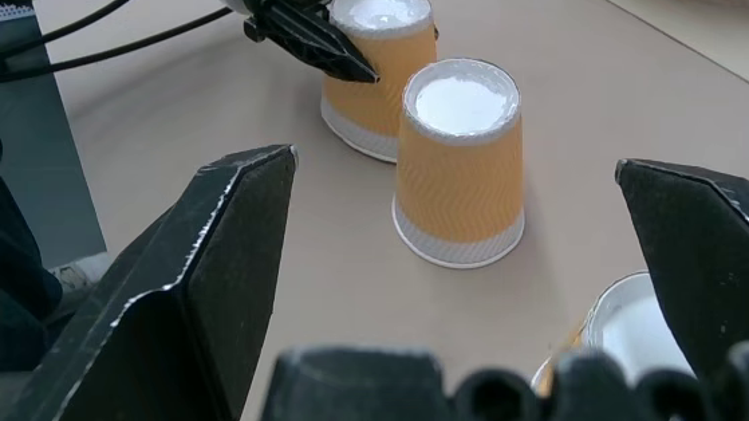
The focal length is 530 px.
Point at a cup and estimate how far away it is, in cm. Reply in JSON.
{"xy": [460, 170], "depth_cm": 22.9}
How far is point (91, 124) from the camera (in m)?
0.34
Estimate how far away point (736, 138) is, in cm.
32.0
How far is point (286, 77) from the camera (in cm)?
36.9
